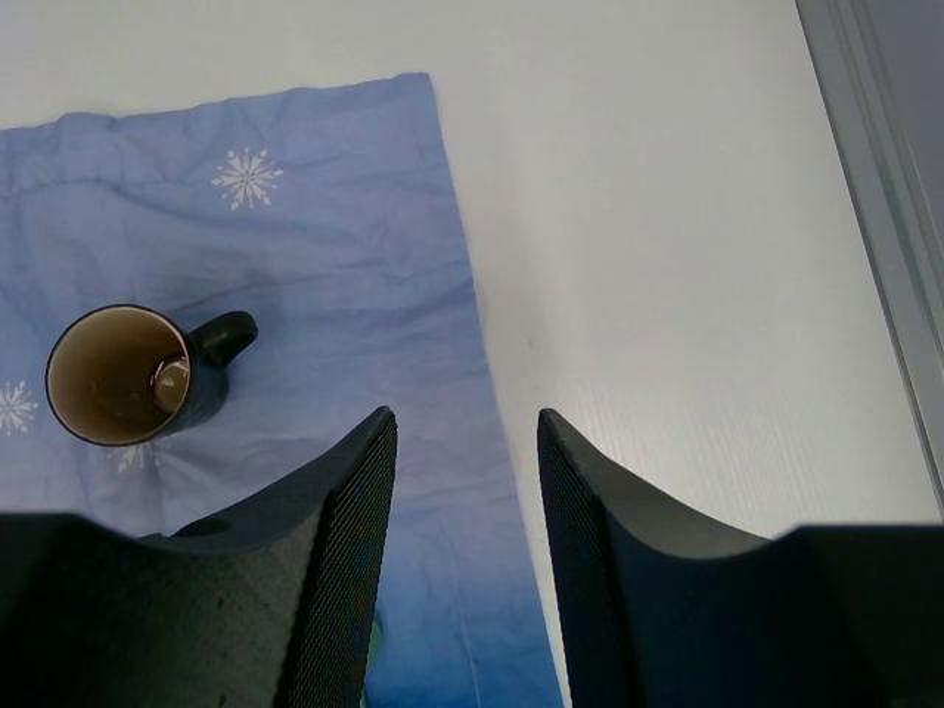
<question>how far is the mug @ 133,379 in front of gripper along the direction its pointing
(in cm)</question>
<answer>Approximately 11.2 cm.</answer>
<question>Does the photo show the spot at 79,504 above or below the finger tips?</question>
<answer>Below.</answer>
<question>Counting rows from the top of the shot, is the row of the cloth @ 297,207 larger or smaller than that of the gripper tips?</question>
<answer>Smaller.</answer>
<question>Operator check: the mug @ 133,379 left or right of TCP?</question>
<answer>Left.</answer>
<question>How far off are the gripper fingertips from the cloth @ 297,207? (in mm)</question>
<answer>Approximately 265 mm.</answer>
